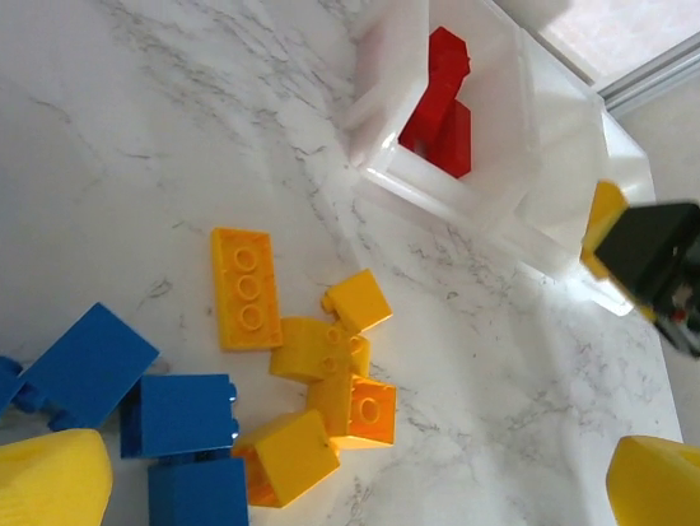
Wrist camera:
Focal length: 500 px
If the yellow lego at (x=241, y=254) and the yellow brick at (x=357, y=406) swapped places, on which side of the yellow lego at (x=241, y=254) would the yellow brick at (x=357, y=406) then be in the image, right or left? Left
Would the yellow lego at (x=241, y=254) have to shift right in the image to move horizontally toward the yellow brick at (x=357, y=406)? Yes
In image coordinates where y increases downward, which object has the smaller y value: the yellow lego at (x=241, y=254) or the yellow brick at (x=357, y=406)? The yellow lego
